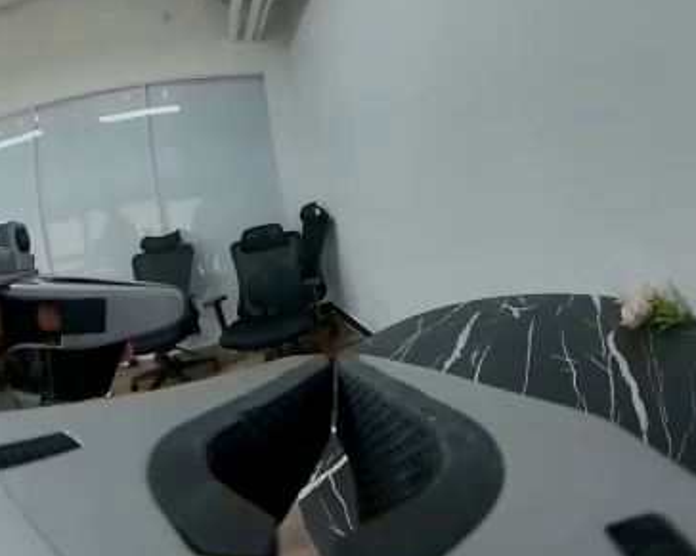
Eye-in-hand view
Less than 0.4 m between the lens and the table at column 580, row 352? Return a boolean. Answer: False
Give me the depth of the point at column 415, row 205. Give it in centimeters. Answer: Looks like 132.4 cm.
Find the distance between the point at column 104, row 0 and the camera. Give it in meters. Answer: About 1.441 m from the camera.
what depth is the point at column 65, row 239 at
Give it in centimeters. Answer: I'd estimate 201.8 cm.
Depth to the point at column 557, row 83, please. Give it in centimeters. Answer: 55.8 cm from the camera.
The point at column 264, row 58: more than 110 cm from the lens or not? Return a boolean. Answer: True
